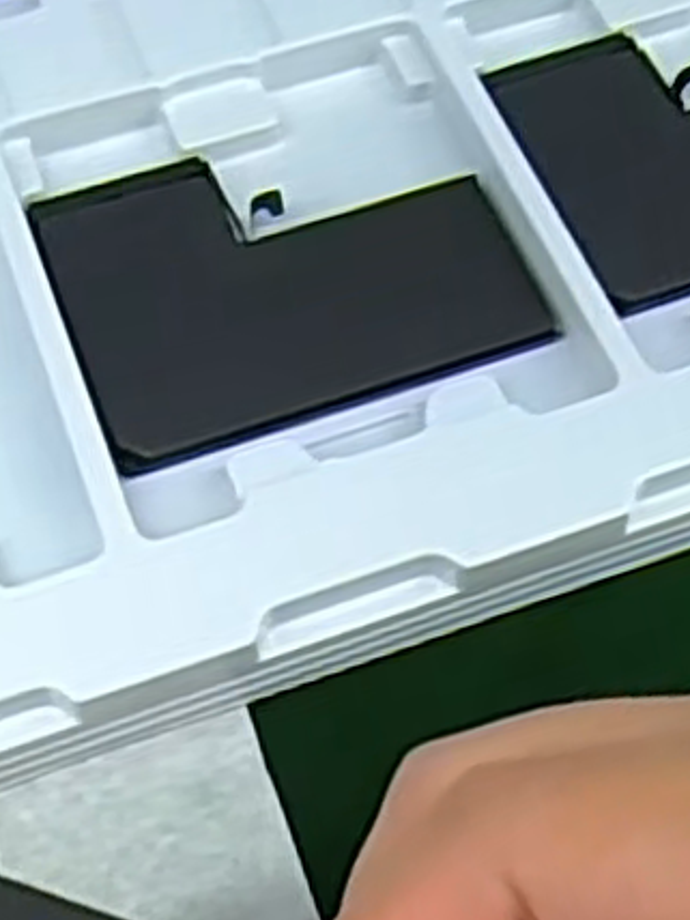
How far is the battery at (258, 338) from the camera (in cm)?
28.2
